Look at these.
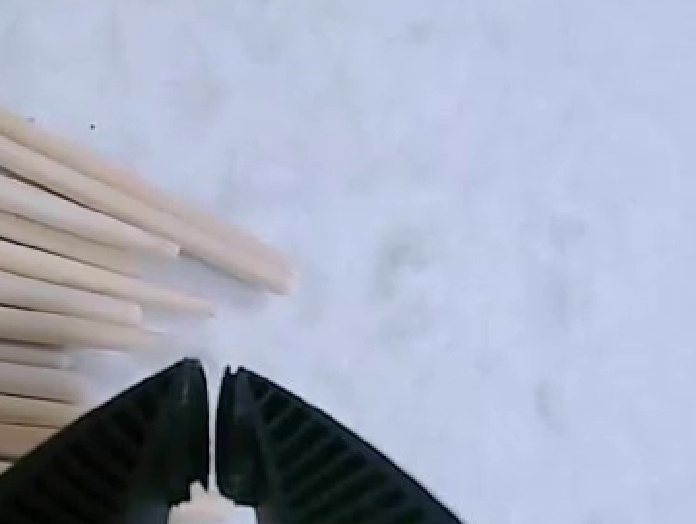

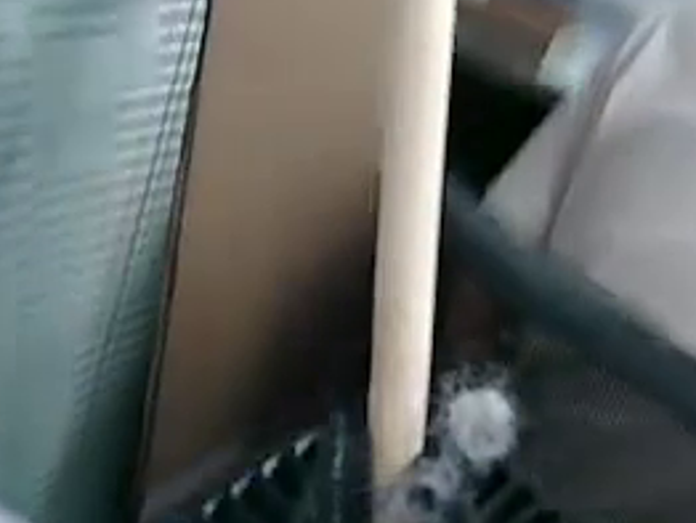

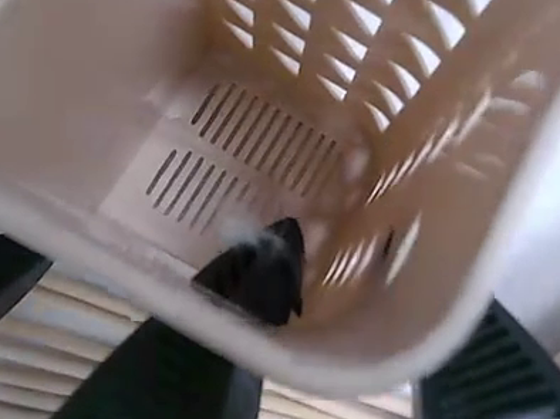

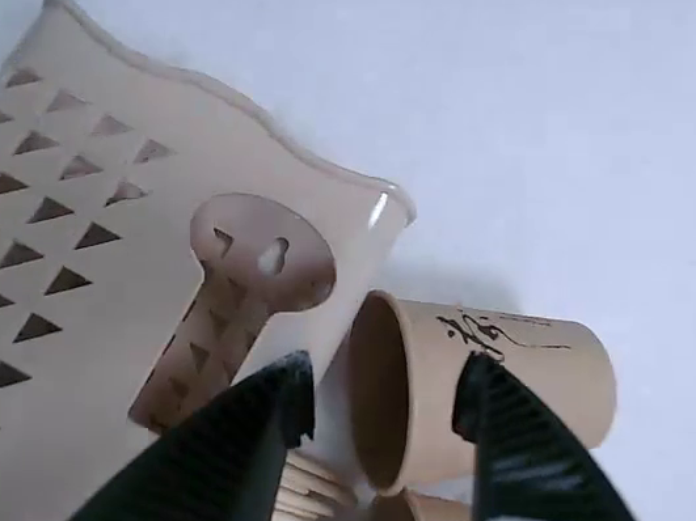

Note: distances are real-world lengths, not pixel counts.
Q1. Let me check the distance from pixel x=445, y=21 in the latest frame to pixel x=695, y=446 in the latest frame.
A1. 237 millimeters

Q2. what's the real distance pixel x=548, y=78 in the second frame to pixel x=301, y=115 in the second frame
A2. 487 millimeters

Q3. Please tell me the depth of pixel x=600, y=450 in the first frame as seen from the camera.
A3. 210 millimeters

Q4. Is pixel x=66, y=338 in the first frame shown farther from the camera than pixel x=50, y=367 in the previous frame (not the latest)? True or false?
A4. false

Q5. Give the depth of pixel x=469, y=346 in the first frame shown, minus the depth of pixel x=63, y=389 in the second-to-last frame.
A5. -45 millimeters

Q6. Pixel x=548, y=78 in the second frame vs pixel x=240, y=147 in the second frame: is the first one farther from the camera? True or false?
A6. true

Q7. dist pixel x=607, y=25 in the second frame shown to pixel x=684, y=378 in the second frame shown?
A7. 1670 millimeters

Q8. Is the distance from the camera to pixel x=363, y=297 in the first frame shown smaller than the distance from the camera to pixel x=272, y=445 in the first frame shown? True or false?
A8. false

